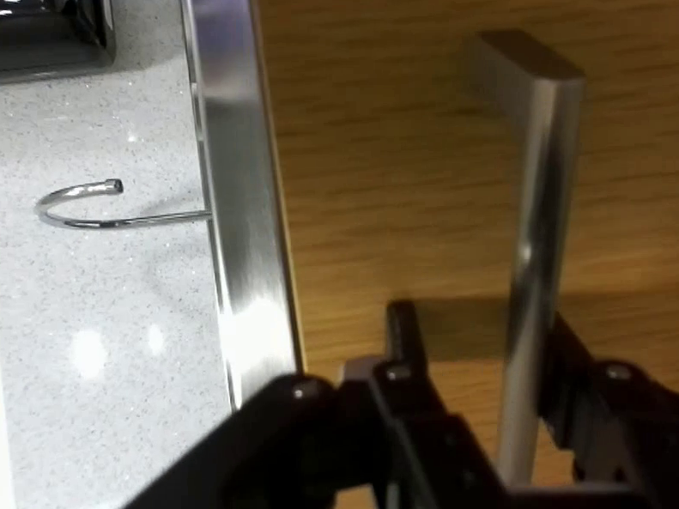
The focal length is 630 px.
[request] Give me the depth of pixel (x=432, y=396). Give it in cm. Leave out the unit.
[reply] 11.7
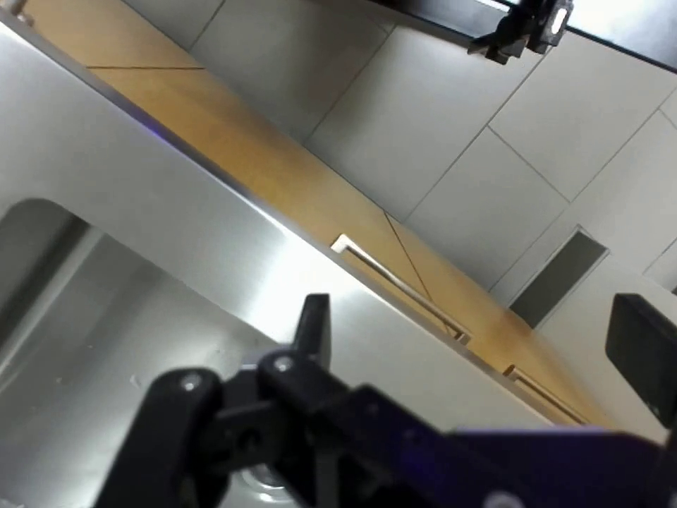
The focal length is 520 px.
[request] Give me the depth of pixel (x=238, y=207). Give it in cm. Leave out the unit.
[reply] 35.3
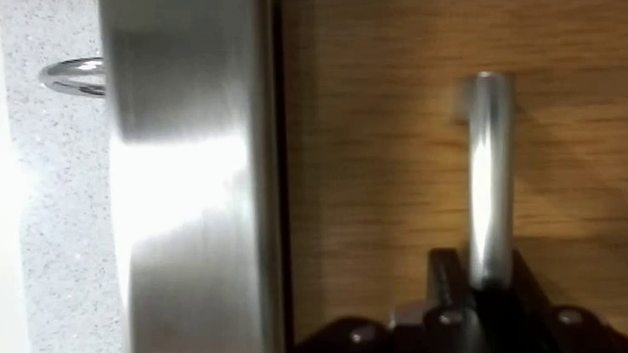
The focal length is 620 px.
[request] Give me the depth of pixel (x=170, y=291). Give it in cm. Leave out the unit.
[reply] 14.7
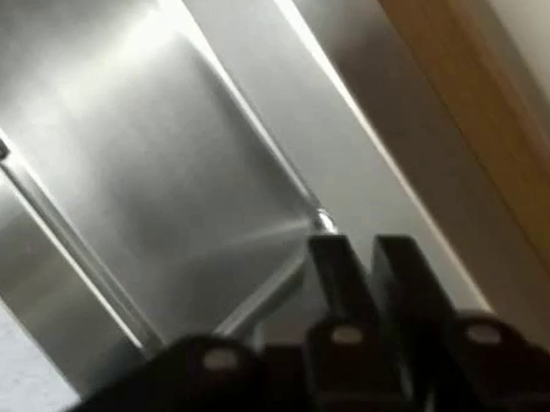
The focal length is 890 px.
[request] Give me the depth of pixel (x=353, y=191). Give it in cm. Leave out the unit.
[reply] 39.1
